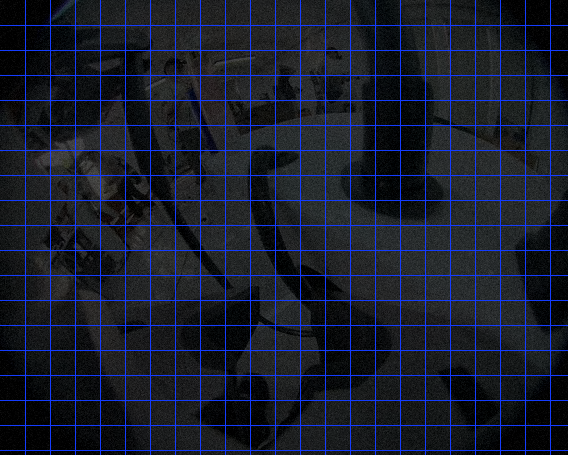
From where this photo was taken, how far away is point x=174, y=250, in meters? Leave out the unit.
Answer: 1.002
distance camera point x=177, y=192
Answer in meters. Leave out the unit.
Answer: 2.231
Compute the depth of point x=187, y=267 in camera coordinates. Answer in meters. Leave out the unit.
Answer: 0.827
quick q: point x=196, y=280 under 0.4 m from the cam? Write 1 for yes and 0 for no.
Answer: 0
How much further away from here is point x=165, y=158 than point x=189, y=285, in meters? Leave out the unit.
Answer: 2.525
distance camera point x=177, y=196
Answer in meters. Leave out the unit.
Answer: 2.077
